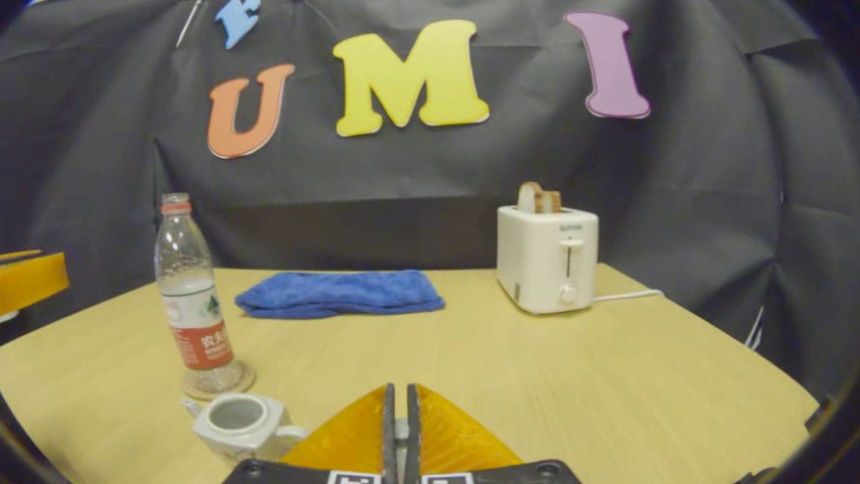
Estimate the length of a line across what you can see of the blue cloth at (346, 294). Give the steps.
Actual span ≈ 32.3 cm
Opposite edges: (236, 297), (435, 292)
Span in pixels = √((435 − 236)² + (297 − 292)²) = 199 px
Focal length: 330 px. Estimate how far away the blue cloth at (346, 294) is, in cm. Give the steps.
Depth = focal length × actual span ÷ span in pixels = 330 × 32.3 ÷ 199 = 53.6 cm
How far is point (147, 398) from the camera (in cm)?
23.9
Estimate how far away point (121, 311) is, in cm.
48.2
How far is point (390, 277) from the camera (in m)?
0.61
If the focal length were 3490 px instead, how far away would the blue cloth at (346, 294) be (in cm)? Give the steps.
Depth = focal length × actual span ÷ span in pixels = 3490 × 32.3 ÷ 199 = 566.5 cm
